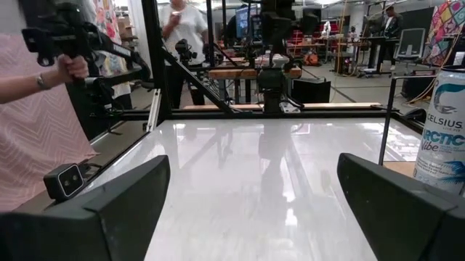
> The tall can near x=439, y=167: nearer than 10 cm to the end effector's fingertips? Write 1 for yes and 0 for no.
0
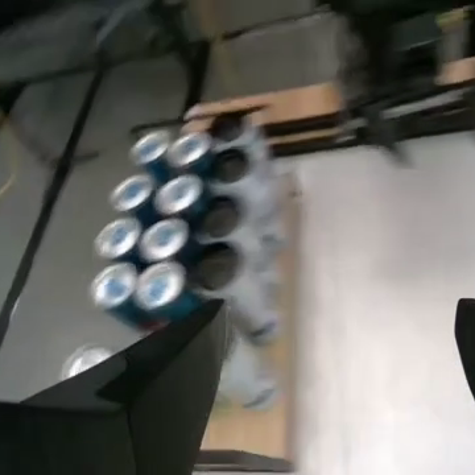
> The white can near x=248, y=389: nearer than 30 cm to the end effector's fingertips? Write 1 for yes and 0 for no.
0
